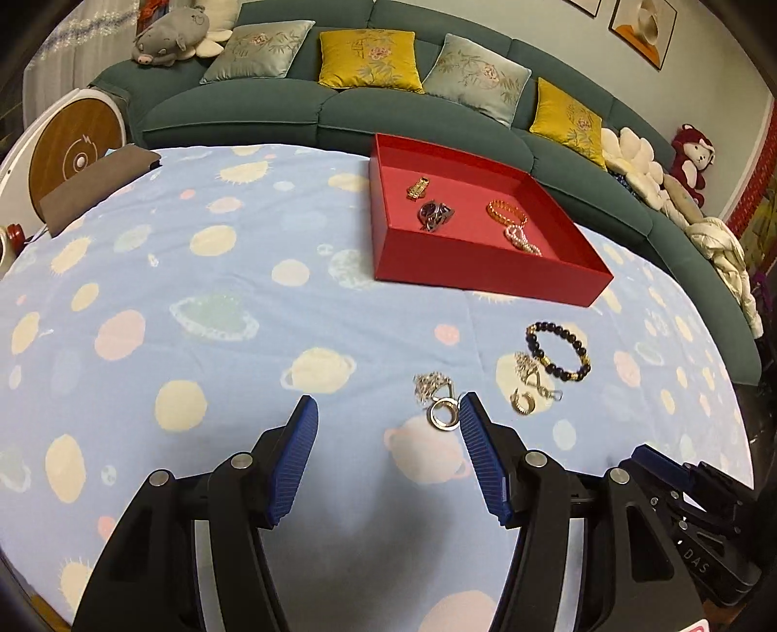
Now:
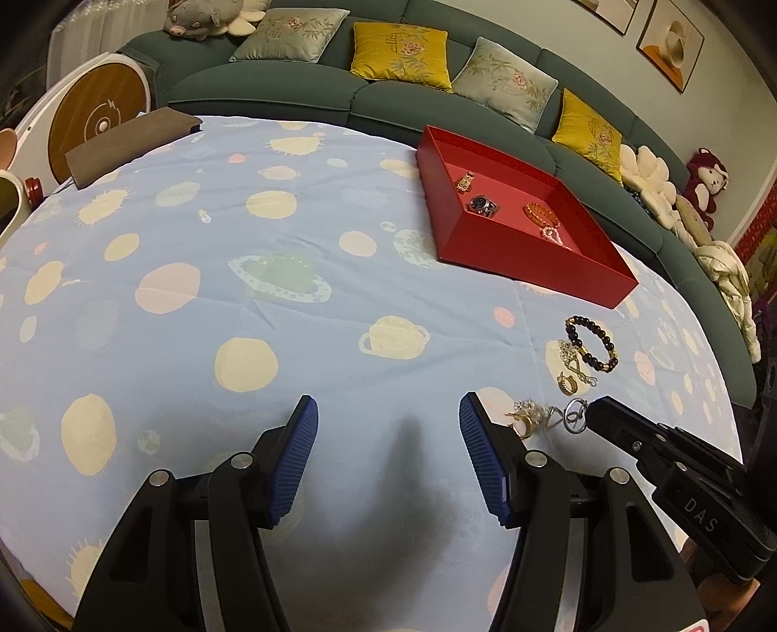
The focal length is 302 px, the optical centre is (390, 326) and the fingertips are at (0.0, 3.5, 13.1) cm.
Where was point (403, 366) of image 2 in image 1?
[325, 400]
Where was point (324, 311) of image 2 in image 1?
[250, 349]
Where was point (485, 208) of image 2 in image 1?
[436, 215]
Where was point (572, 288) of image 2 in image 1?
[534, 292]
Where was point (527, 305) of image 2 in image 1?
[478, 317]
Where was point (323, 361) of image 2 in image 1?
[246, 400]
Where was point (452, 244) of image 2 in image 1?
[386, 262]
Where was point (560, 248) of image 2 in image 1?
[515, 251]
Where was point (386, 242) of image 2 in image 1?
[321, 267]
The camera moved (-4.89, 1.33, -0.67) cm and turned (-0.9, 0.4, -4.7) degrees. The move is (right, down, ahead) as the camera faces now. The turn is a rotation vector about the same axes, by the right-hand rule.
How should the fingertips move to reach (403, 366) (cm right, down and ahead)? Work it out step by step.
Match in image 1: (325, 400)
Lens distortion: small
With the camera's turn undone = (325, 400) rotated by (0.9, -0.4, 4.7) degrees = (317, 389)
Parallax in x = 317 − 403 = -86 px
Pixels from centre = 317 − 390 = -73 px
Depth = (focal length × move right − pixels from centre × move ahead) ÷ parallax = (302 × (-4.89) − (-73) × (-0.67)) ÷ (-86) = (-1476.78 − 48.91) ÷ (-86) = -1525.69 ÷ (-86) = 17.7 cm
Right of the camera = (x − centre x) × depth ÷ focal length = (403 − 390) × 17.7 ÷ 302 = 0.8 cm
Down from the camera = (y − centre y) × depth ÷ focal length = (366 − 326) × 17.7 ÷ 302 = 2.3 cm
From the fingertips = (right, down, depth) − fingertips = (0.8, 2.3, 17.7) − (0.0, 3.5, 13.1) = (0.8, -1.2, 4.6) cm
Between the fingers? no
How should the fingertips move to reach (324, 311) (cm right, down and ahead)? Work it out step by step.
Match in image 1: (250, 349)
Lens distortion: too large to triangulate
Depth ≈ 17.9 cm
Right of the camera = (x − centre x) × depth ÷ focal length = (324 − 390) × 17.9 ÷ 302 = -3.9 cm
Down from the camera = (y − centre y) × depth ÷ focal length = (311 − 326) × 17.9 ÷ 302 = -0.9 cm
From the fingertips = (right, down, depth) − fingertips = (-3.9, -0.9, 17.9) − (0.0, 3.5, 13.1) = (-3.9, -4.4, 4.8) cm
Between the fingers? no
